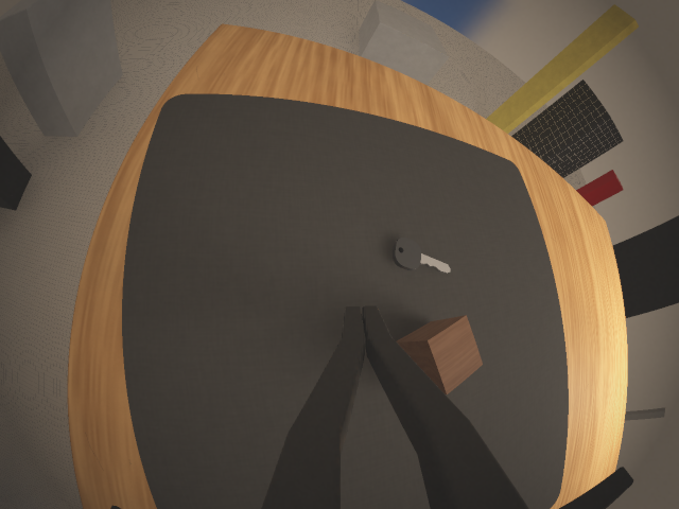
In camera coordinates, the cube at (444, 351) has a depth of 12.9 cm.
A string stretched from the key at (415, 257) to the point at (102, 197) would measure 110.2 cm.
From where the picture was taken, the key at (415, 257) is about 17.8 cm away.
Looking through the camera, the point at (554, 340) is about 22.5 cm away.
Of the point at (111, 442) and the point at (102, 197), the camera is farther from the point at (102, 197).
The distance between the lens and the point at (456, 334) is 13.5 cm.
